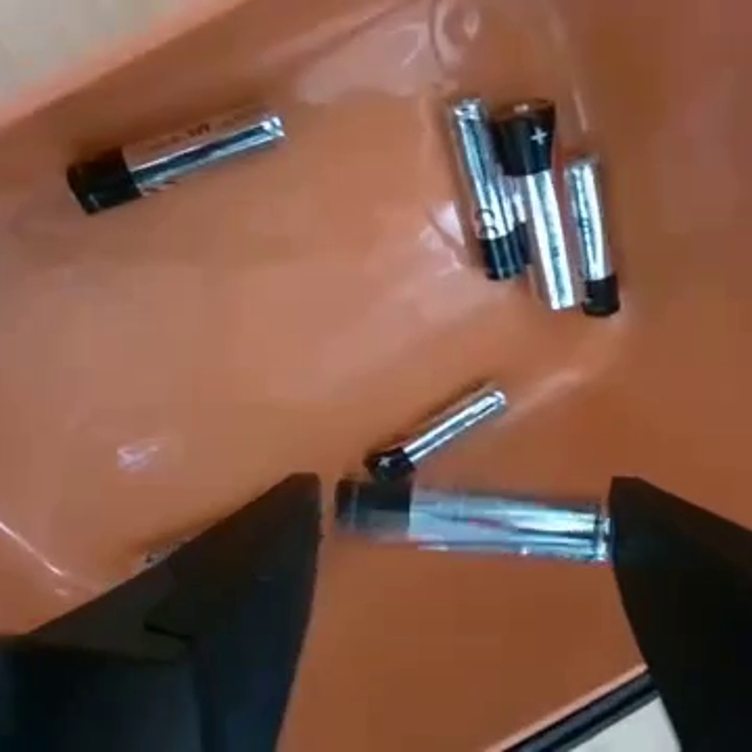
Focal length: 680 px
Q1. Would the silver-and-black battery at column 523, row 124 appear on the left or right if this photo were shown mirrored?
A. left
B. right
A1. A. left

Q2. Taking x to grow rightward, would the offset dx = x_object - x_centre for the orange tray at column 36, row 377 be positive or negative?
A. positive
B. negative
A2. B. negative

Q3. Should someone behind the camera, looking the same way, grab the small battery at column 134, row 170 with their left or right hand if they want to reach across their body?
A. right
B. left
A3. A. right

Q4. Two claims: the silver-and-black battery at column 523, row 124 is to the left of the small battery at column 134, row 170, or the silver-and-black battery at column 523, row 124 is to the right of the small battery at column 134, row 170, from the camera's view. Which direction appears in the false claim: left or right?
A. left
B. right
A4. A. left

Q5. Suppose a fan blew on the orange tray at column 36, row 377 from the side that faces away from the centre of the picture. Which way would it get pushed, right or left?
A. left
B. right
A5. B. right

